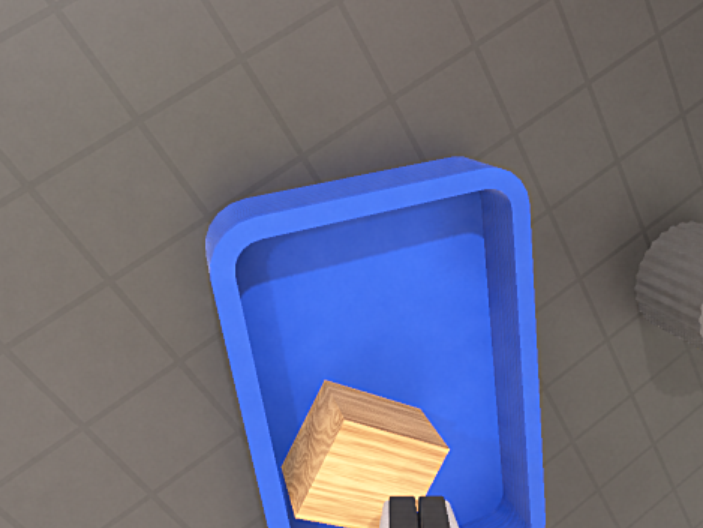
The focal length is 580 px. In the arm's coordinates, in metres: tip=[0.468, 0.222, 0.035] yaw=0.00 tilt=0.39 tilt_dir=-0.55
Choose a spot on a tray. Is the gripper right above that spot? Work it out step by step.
Tray: pixel (391, 336)
Where the gripper would land: (386, 471)
Error right in the image ≈ 0.011 m
Error up in the image ≈ 0.034 m
Image right, in the arm's axes = (cos(yaw), sin(yaw)) = (cos(0.00), sin(0.00)) = (1.000, 0.000)
Image up, in the arm's axes = (-sin(yaw), cos(yaw)) = (0.000, 1.000)
Move = error right × image right + error up × image up = 0.011 × (1.000, 0.000) + 0.034 × (0.000, 1.000) = (0.011, 0.034) m
Target = tip + move = (0.468, 0.222) + (0.011, 0.034) = (0.479, 0.256) m
Length of the move = √(0.011² + 0.034²) = 0.036 m
Lined up (within 0.02 m)? 0.036 ≥ 0.02, so no
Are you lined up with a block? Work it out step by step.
Block: pixel (358, 458)
Where the gripper would land: (386, 471)
Error right in the image ≈ -0.009 m
Error up in the image ≈ 0.008 m
Image right, in the arm's axes = (cos(yaw), sin(yaw)) = (cos(0.00), sin(0.00)) = (1.000, 0.000)
Image up, in the arm's axes = (-sin(yaw), cos(yaw)) = (0.000, 1.000)
Move = error right × image right + error up × image up = -0.009 × (1.000, 0.000) + 0.008 × (0.000, 1.000) = (-0.009, 0.008) m
Target = tip + move = (0.468, 0.222) + (-0.009, 0.008) = (0.459, 0.230) m
Length of the move = √((-0.009)² + 0.008²) = 0.012 m
Lined up (within 0.02 m)? 0.012 < 0.02, so yes
